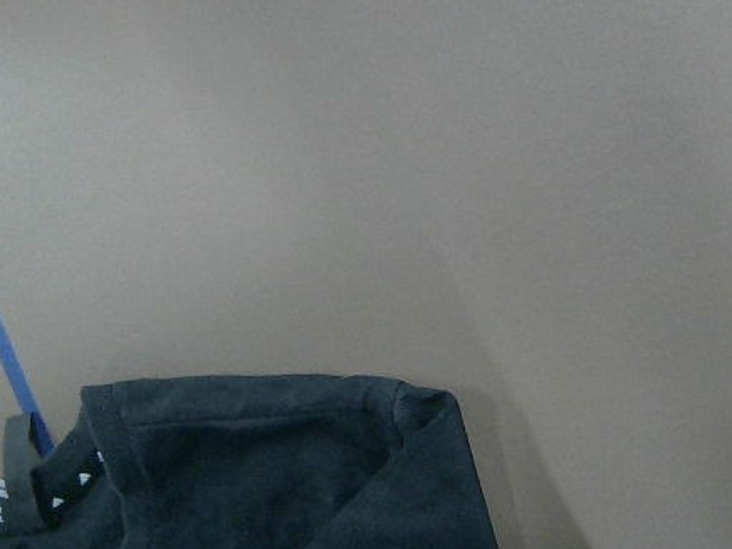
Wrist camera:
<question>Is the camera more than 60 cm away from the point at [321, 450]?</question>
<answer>No.</answer>
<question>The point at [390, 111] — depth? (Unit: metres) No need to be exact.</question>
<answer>~0.29 m.</answer>
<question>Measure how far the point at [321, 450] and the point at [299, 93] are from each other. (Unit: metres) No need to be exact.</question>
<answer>~0.14 m.</answer>
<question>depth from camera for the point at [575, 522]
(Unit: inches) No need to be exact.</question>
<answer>~11 in.</answer>
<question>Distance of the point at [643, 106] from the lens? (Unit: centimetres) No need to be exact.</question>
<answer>~25 cm.</answer>
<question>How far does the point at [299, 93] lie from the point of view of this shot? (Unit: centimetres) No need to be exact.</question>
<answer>~30 cm.</answer>
